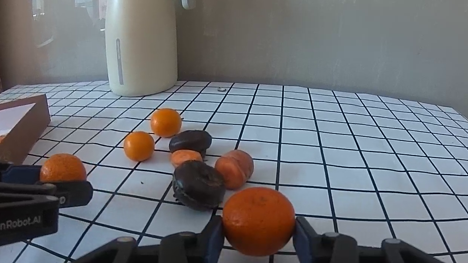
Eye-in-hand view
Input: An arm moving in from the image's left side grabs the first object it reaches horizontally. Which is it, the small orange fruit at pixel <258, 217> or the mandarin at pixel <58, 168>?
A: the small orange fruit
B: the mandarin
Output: B: the mandarin
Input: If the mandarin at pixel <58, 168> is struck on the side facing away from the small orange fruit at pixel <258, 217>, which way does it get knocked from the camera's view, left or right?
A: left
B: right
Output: B: right
